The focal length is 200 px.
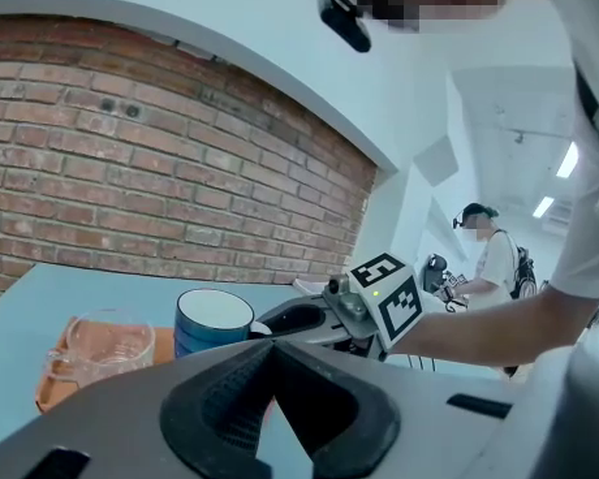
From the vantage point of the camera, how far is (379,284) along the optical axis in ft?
0.632

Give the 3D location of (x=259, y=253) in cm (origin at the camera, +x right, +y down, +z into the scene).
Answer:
(-14.1, 4.9, 69.0)

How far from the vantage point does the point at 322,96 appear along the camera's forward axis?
54.4cm

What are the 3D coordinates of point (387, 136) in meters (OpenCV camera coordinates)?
(0.394, -0.452, 0.798)

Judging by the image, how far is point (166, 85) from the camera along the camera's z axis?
0.376 m

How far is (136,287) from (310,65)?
0.799m

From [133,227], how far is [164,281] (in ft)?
0.586

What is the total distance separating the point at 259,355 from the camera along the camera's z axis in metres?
0.089

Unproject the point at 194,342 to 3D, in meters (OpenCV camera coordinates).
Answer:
(-0.086, 0.088, 0.138)

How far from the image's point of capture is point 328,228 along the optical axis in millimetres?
893

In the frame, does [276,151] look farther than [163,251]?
Yes

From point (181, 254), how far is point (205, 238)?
8.5 cm

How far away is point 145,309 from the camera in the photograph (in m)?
0.329

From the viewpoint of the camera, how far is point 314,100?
571 mm

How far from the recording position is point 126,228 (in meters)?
0.401

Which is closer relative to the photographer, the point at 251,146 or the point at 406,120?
the point at 251,146

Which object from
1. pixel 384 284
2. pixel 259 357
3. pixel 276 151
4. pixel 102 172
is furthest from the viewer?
pixel 276 151

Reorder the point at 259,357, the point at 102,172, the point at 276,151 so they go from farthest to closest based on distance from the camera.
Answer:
1. the point at 276,151
2. the point at 102,172
3. the point at 259,357

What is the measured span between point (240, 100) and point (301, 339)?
651 mm

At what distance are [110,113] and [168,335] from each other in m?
0.546

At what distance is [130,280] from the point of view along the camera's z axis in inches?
15.80

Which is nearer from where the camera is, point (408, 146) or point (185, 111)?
point (185, 111)

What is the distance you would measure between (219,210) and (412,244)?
103.1 cm
